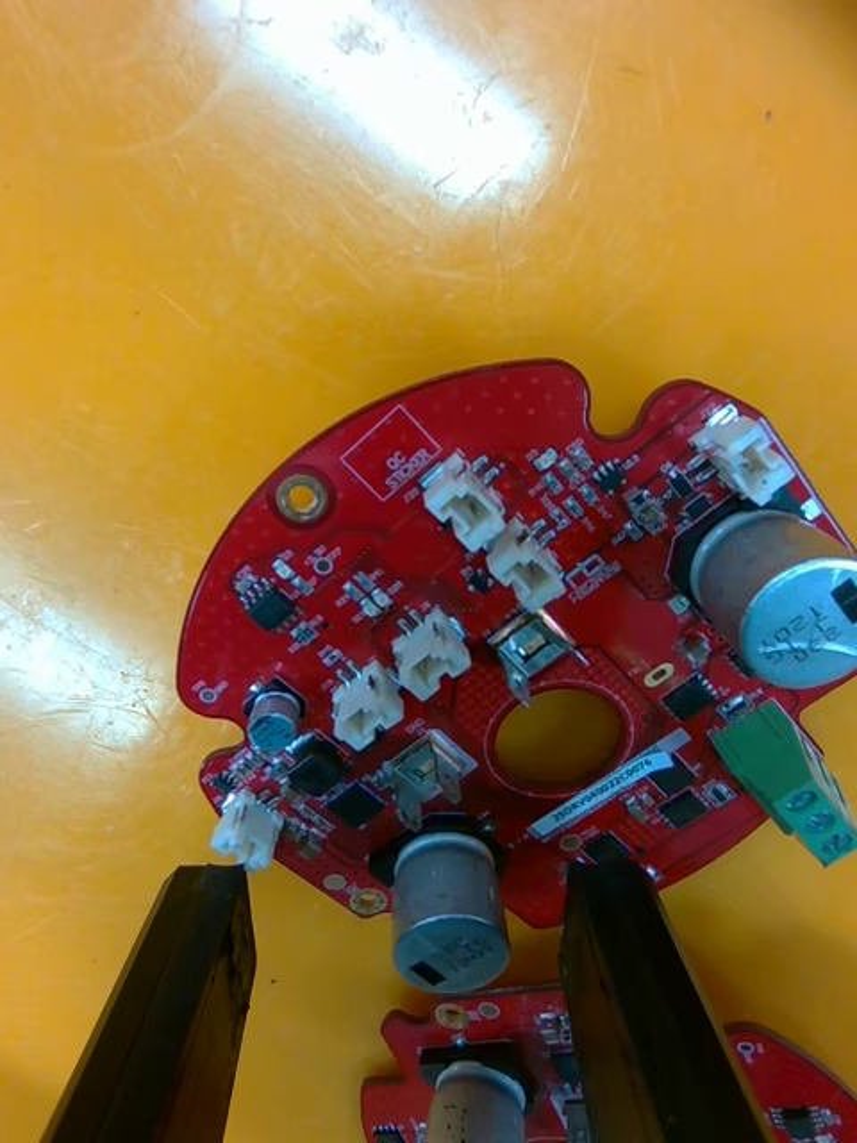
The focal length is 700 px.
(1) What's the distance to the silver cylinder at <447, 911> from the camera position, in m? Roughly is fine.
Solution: 0.09 m
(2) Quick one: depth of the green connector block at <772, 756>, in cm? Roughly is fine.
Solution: 9 cm
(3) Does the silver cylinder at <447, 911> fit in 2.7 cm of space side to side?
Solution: yep
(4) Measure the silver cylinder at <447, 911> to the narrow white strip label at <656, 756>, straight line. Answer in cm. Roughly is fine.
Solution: 4 cm
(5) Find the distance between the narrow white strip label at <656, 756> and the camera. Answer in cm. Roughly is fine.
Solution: 10 cm
